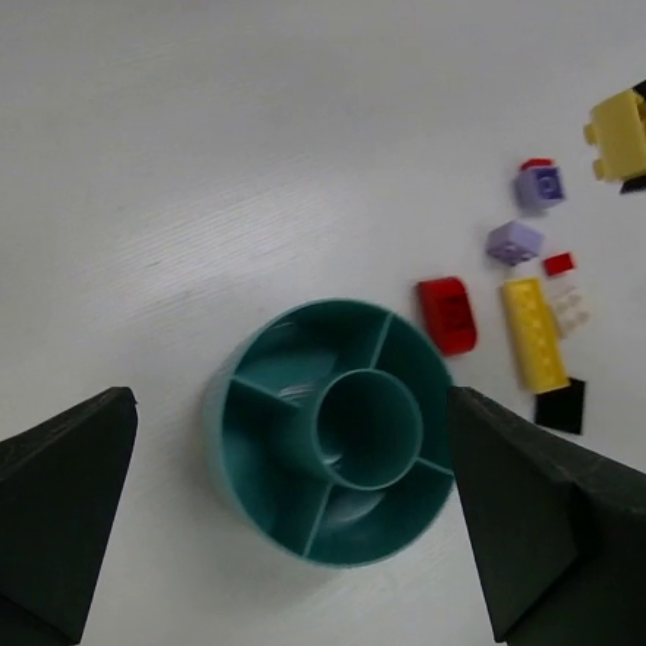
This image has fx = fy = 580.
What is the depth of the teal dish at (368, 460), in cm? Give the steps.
Actual size ≈ 14.8 cm
Edges: (324, 301), (332, 566)
Apparent size = √((332 − 324)² + (566 − 301)²) = 265 px
Depth = focal length × actual size / apparent size = 580 × 14.8 / 265 = 32.4 cm
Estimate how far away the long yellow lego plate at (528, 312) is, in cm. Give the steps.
Actual size ≈ 9.5 cm
Edges: (519, 280), (549, 390)
Apparent size = √((549 − 519)² + (390 − 280)²) = 114 px
Depth = focal length × actual size / apparent size = 580 × 9.5 / 114 = 48.3 cm
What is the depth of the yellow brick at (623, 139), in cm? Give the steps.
Actual size ≈ 3.4 cm
Edges: (612, 97), (634, 176)
Apparent size = √((634 − 612)² + (176 − 97)²) = 82 px
Depth = focal length × actual size / apparent size = 580 × 3.4 / 82 = 24.0 cm
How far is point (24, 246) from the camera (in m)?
0.364
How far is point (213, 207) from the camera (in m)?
0.410
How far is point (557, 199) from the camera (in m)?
0.492
